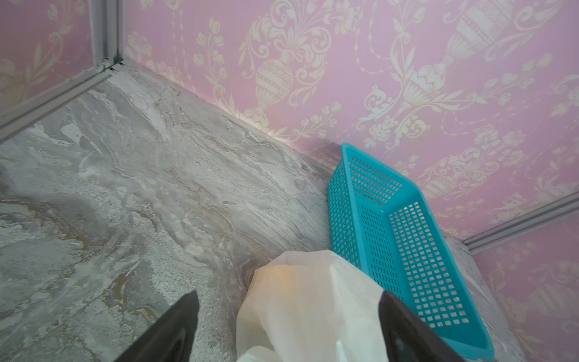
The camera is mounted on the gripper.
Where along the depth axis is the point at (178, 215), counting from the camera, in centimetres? About 31.4 cm from the camera.
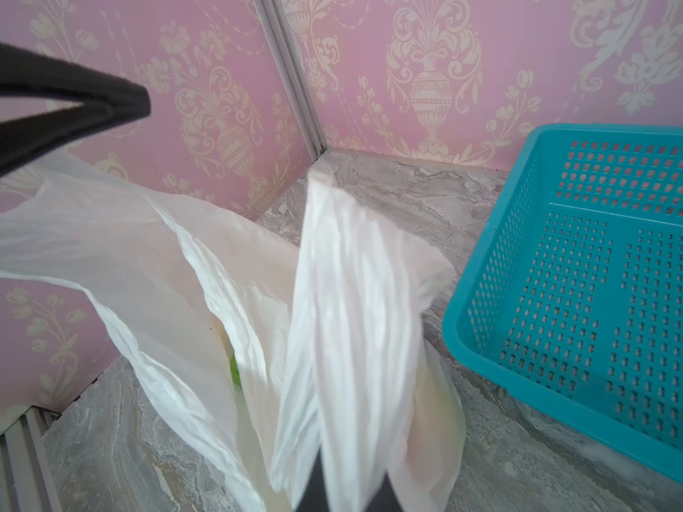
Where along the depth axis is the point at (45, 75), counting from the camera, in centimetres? About 9.1 cm from the camera.
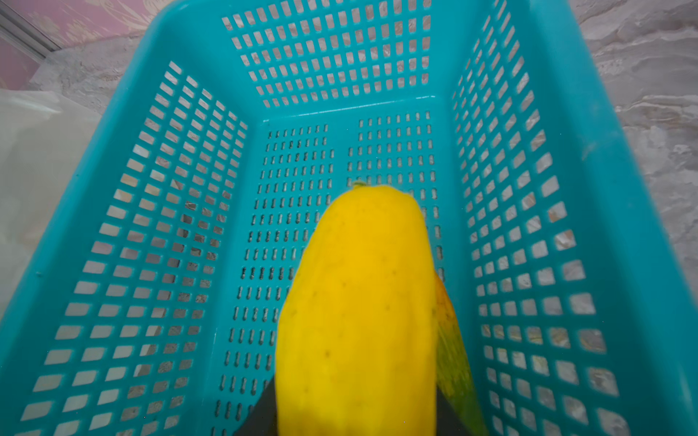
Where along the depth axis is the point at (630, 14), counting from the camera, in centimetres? About 21.9 cm from the camera.
